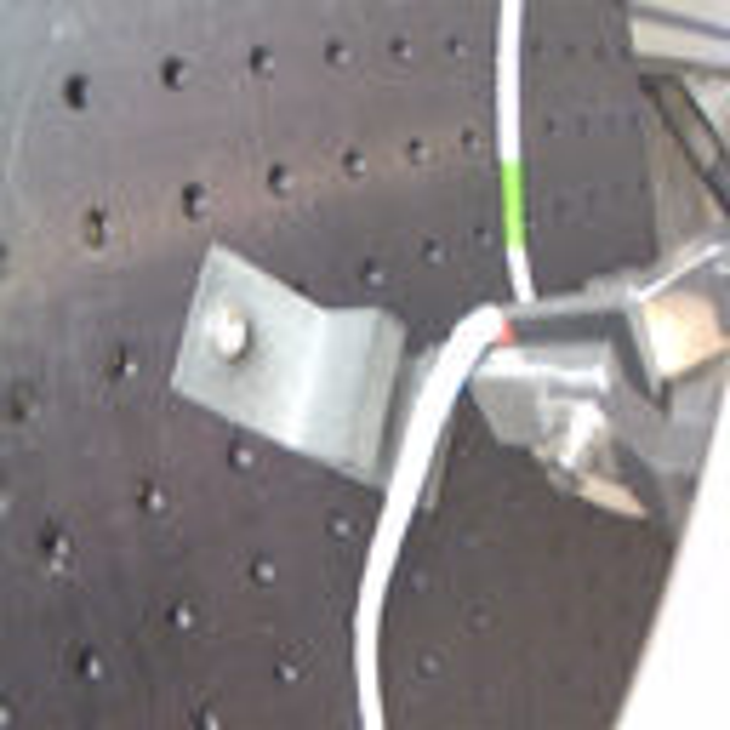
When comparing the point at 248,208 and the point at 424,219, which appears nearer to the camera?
the point at 248,208

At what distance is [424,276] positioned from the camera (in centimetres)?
18.3

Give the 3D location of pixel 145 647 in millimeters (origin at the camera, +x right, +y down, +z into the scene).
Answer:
(-55, 51, 133)

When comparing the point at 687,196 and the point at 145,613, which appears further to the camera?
the point at 687,196

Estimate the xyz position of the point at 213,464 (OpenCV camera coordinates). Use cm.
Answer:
(-3.8, 1.8, 14.4)

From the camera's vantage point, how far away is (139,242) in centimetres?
13.1

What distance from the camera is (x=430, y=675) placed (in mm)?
189

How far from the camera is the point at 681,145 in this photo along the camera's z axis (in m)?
0.49

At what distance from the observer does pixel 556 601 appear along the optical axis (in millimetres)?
229

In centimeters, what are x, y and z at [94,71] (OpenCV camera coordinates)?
(-6.4, -5.2, 12.2)

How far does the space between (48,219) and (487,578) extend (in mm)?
162

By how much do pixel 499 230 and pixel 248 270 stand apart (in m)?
0.10

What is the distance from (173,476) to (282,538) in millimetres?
33

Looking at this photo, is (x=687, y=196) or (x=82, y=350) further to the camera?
(x=687, y=196)

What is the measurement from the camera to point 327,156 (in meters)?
0.16

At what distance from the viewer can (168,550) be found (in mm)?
137

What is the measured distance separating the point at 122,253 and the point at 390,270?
0.255ft

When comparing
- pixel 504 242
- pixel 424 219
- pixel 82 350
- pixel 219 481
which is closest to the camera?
pixel 82 350

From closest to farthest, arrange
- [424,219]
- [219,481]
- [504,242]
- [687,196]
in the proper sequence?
[219,481], [424,219], [504,242], [687,196]

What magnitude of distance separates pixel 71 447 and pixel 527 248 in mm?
160

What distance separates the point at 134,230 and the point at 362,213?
0.07m

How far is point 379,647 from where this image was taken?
17.6cm

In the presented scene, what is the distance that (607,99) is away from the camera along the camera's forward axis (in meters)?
0.25
